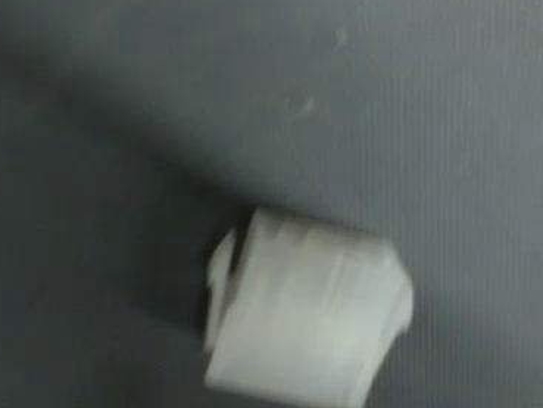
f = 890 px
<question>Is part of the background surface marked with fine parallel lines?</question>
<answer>Yes, fine parallel lines run across part of it.</answer>
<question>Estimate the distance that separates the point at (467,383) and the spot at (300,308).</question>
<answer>3.9cm.</answer>
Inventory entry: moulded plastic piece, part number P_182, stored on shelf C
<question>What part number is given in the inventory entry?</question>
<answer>Part number P_182</answer>
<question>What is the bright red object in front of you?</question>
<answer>It's whitish, not red.</answer>
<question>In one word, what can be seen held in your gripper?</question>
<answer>Nothing</answer>
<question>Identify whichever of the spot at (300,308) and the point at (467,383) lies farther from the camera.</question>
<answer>The point at (467,383).</answer>
